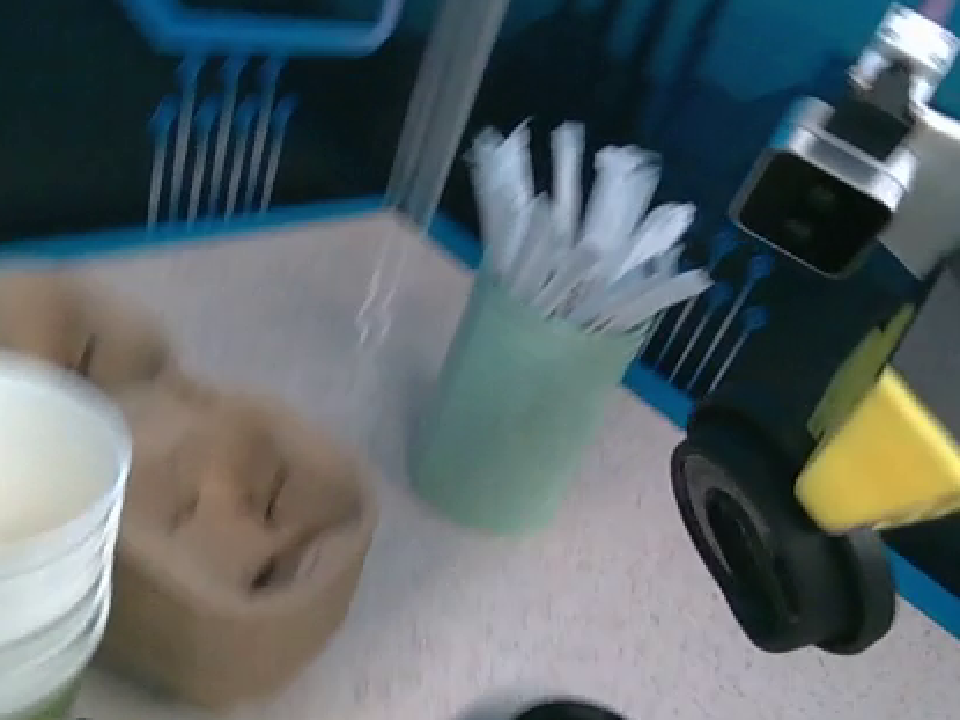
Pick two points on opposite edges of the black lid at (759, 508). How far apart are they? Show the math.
Actual span ≈ 8.1 cm
Edge pixels: (696, 413), (855, 652)
Span in the image = √((855 − 696)² + (652 − 413)²) = 287 px
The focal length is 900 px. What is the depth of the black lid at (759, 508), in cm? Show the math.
Distance = focal length × actual span ÷ span in the image = 900 × 8.1 ÷ 287 = 25.4 cm
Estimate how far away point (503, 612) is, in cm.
52.2
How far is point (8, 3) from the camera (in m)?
0.531
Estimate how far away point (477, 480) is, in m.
0.543
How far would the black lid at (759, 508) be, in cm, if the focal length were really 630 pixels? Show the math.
Distance = focal length × actual span ÷ span in the image = 630 × 8.1 ÷ 287 = 17.8 cm
